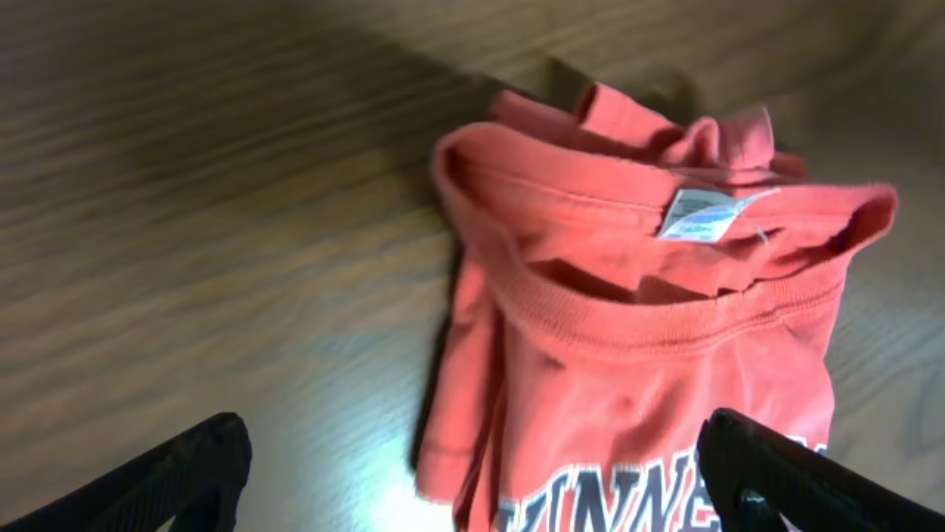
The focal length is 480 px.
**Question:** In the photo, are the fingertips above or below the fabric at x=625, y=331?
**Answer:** below

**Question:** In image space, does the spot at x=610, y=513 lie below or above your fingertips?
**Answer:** below

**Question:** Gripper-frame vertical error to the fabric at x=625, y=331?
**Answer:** 2.9 cm down

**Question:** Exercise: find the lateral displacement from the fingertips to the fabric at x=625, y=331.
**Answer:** 5.6 cm right

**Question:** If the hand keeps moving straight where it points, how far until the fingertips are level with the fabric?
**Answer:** ~8.0 cm

